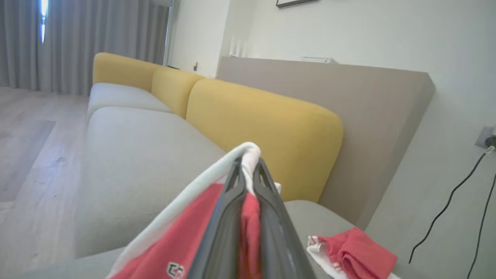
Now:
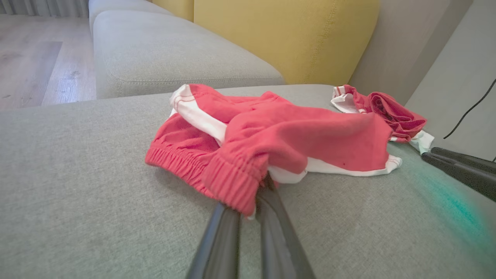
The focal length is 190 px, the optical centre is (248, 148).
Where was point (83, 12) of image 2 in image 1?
[84, 91]
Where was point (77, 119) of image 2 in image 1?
out of view
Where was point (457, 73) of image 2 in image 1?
[417, 183]
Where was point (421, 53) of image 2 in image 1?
[383, 171]
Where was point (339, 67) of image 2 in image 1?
[314, 179]
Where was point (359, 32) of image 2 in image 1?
[328, 151]
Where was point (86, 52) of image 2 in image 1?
[78, 135]
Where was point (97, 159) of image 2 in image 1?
out of view
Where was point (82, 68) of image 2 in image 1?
[69, 153]
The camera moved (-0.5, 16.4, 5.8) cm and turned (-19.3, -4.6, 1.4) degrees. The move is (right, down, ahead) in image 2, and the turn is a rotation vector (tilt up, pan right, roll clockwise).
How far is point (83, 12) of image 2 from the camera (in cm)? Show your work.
In image 1: (84, 91)
Lens distortion: too large to triangulate
Depth ≈ 231.5 cm
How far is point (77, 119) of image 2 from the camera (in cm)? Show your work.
In image 1: out of view, so can't triangulate
Depth ≈ 21.0 cm
